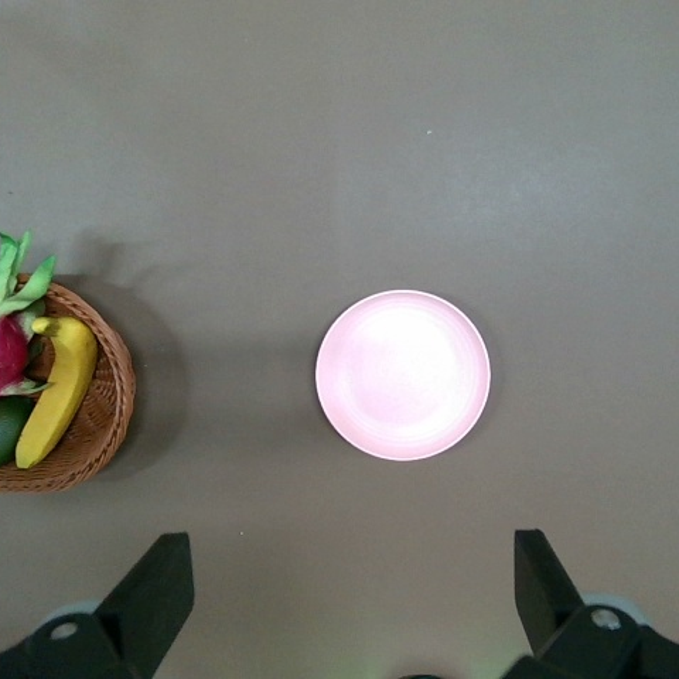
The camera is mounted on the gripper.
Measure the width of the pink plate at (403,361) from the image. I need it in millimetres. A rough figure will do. 194 mm
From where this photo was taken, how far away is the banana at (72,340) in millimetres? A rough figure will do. Maybe 578 mm.
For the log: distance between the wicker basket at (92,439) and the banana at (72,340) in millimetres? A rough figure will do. Straight line: 135 mm.
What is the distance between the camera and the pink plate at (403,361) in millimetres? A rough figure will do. 628 mm.
